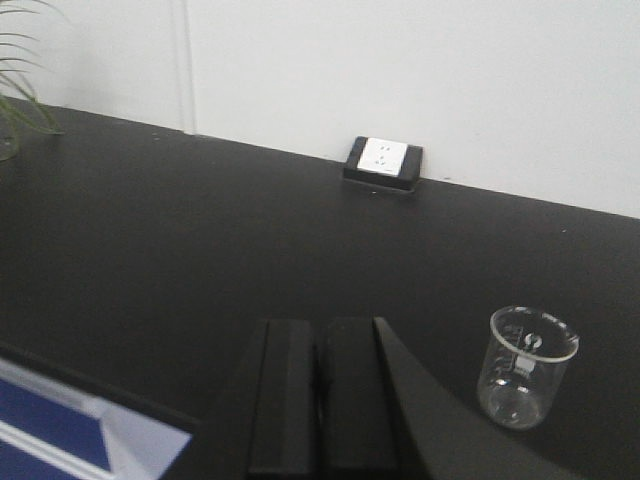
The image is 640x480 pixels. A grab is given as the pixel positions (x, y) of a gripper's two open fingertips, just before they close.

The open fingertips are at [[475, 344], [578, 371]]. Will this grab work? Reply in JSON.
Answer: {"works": true}

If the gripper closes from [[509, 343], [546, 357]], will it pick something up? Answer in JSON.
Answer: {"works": false, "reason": "too_narrow"}

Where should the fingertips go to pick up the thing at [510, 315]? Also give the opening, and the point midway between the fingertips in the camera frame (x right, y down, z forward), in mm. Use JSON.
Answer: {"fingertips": [[477, 336], [578, 374]], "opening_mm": 90, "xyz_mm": [192, 122, 464]}

